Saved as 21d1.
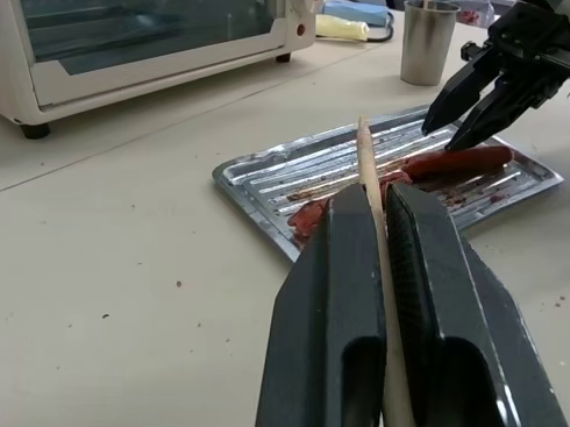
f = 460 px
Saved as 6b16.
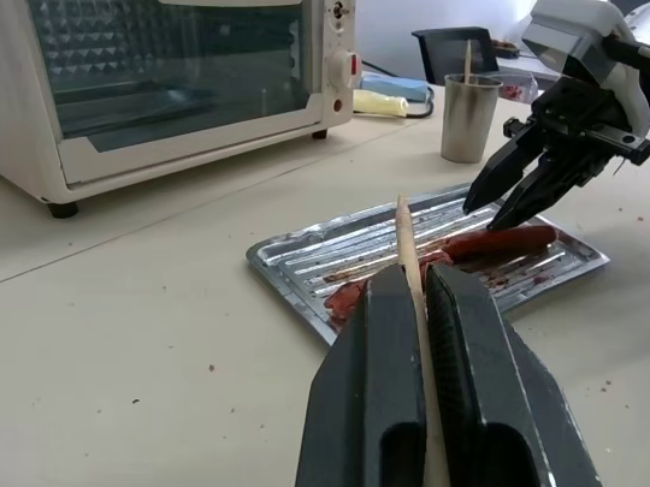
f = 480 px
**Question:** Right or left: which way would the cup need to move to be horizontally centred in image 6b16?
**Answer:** left

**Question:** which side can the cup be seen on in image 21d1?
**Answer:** right

